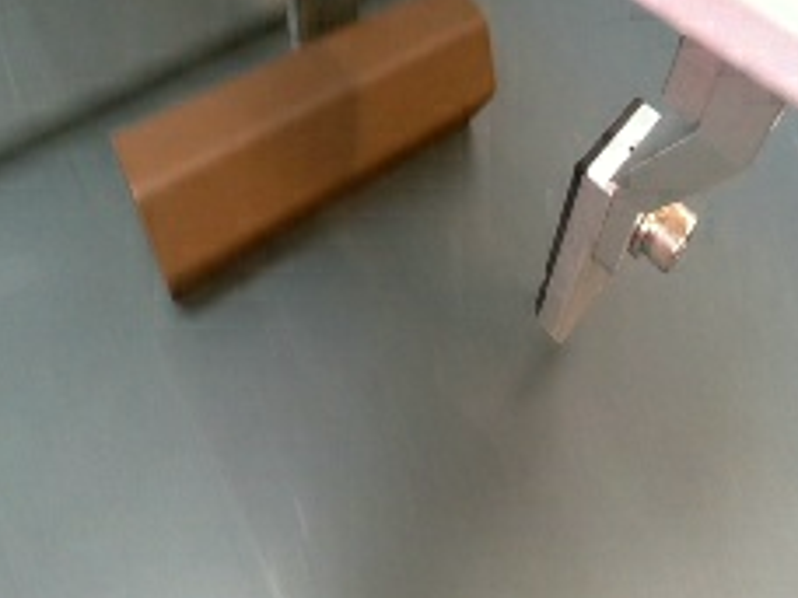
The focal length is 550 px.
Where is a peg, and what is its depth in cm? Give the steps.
Location: (302, 134)
Opposite edges: (145, 215), (489, 43)
Span in the image = sqrt((489 - 145)**2 + (215 - 43)**2) = 385 px
Real span ~ 9.9 cm
Distance from the camera = focal length * real span / span in the image = 550 * 9.9 / 385 = 14.1 cm
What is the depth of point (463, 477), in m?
0.122
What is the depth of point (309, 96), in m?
0.137
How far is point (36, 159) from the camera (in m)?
0.157
